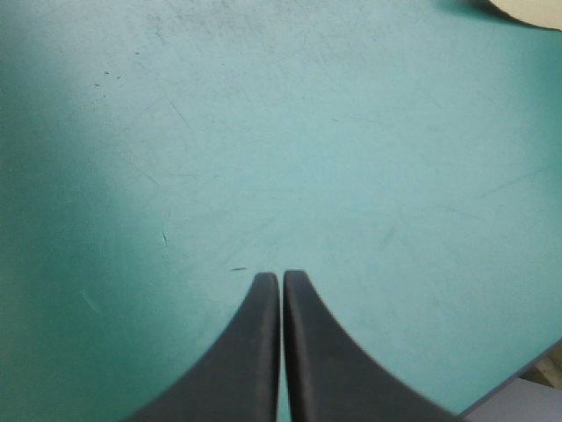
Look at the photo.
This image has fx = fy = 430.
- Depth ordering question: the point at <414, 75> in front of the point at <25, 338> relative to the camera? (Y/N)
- N
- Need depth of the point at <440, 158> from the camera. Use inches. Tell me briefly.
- About 12.9 in from the camera.
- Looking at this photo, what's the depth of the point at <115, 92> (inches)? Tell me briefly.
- Roughly 13.3 in.
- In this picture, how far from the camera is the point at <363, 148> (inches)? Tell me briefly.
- Estimated at 12.9 in.
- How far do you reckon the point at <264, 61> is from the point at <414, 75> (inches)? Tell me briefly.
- Looks like 5.0 in.
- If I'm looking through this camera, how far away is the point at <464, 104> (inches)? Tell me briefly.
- The point at <464, 104> sits about 14.0 in away.
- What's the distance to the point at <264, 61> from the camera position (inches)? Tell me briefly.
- 14.3 in.
